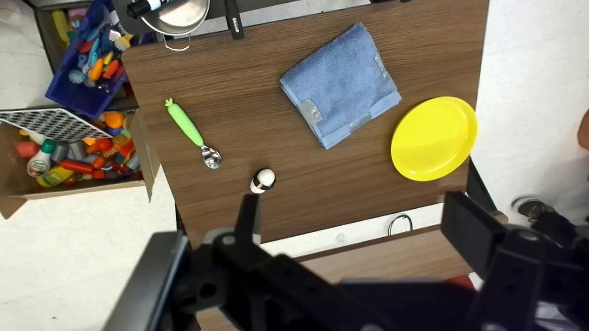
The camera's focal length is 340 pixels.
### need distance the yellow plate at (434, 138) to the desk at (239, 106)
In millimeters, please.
390 mm

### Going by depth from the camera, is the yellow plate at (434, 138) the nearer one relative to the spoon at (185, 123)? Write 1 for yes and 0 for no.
0

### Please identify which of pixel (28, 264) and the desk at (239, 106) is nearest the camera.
The desk at (239, 106)

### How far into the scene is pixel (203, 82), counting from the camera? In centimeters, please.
56.5 cm

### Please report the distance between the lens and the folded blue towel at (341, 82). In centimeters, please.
57.2 cm

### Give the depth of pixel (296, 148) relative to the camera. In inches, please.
25.7 in

